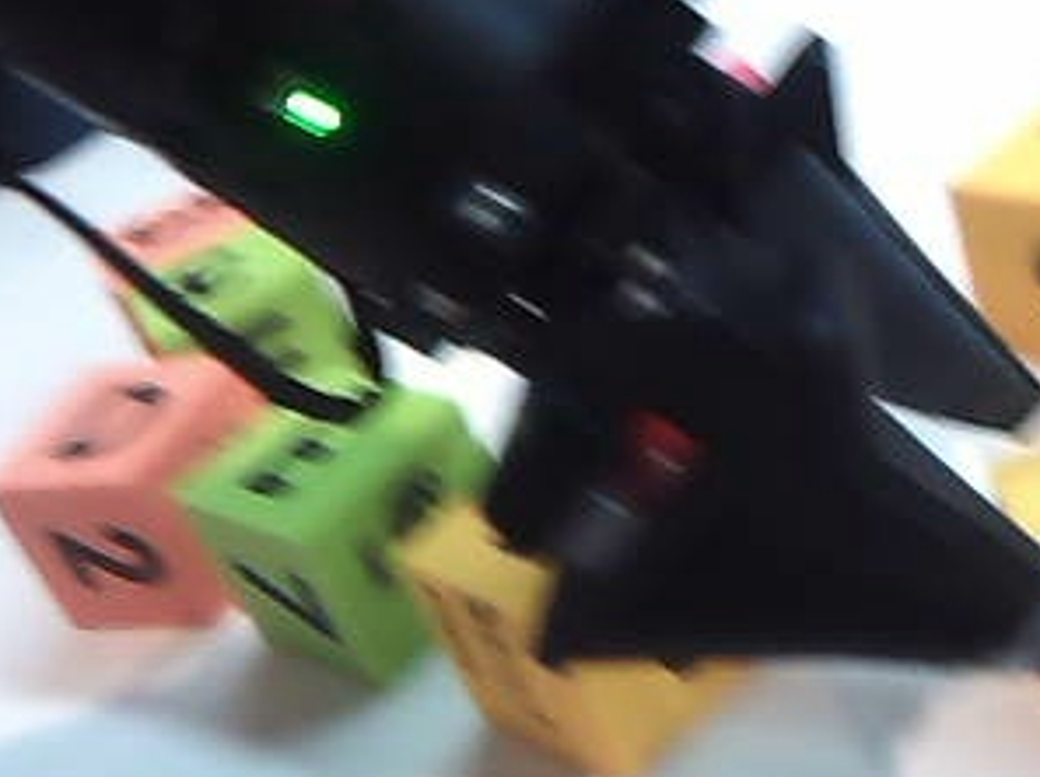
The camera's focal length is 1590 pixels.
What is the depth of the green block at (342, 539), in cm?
38.1
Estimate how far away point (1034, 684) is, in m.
0.305
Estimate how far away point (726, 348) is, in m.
0.177
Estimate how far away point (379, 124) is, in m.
0.214
